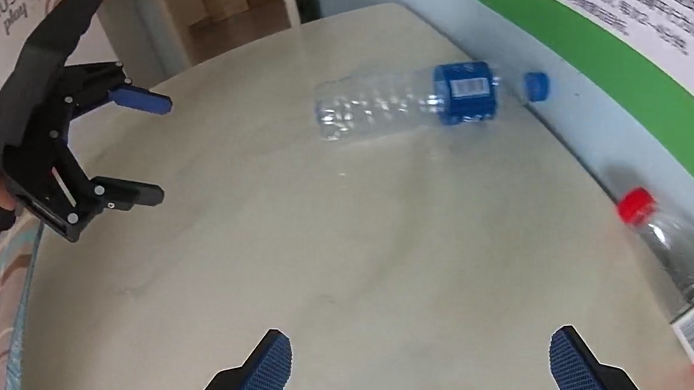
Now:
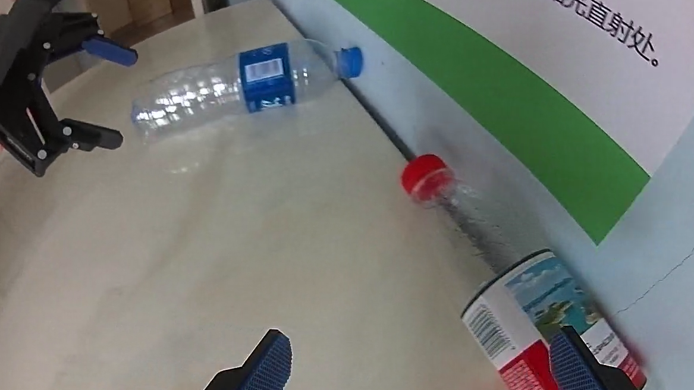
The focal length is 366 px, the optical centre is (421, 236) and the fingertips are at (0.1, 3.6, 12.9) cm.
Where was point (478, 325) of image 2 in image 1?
[690, 330]
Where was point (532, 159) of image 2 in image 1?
out of view
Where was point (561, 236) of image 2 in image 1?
out of view
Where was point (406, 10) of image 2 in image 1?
[619, 57]
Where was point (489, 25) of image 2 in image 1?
out of view
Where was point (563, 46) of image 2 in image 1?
out of view
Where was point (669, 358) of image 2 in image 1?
out of view
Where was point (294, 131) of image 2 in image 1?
[491, 148]
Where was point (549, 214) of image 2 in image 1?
out of view
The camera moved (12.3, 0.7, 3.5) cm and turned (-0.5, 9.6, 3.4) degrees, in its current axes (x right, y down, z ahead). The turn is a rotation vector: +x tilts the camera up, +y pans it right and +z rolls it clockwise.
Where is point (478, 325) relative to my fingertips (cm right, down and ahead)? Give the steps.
In image 1: (690, 330)
Lens distortion: too large to triangulate
Depth ≈ 17.6 cm
Right of the camera = (x - centre x) × depth / focal length = (478 - 421) × 17.6 / 366 = 2.7 cm
Down from the camera = (y - centre y) × depth / focal length = (325 - 236) × 17.6 / 366 = 4.3 cm
Offset = (right, down, depth) - fingertips = (2.7, 4.3, 17.6) - (0.1, 3.6, 12.9) = (2.6, 0.7, 4.7) cm
Is that point where the fingertips would close? no
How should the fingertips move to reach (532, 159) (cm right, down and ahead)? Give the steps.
In image 1: out of view, so can't triangulate
Depth ≈ 19.2 cm
Right of the camera ≈ 6.2 cm
Down from the camera ≈ -4.3 cm
Offset = (right, down, depth) - fingertips = (6.2, -4.3, 19.2) - (0.1, 3.6, 12.9) = (6.1, -7.9, 6.3) cm
Is that point where the fingertips would close? no
